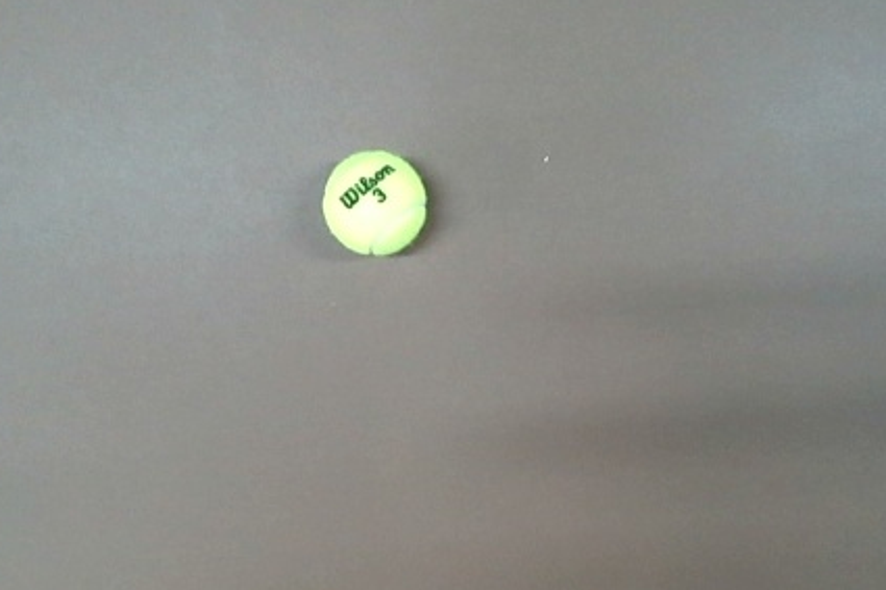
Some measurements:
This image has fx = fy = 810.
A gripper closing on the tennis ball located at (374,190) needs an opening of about 6.7 cm.
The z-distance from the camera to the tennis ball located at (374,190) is 51.6 cm.
